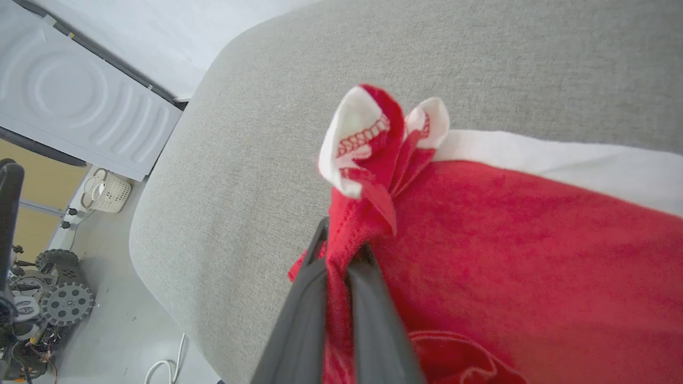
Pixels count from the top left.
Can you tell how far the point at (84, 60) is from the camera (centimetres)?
It's about 110.0 centimetres away.

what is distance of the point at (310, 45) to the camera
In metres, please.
Close to 0.310 metres.

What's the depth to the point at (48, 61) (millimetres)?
It's 1004 millimetres away.

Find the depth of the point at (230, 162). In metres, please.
Somewhere near 0.293 metres.

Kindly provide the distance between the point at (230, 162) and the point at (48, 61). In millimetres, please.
approx 1372 millimetres

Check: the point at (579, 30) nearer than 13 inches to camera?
Yes.

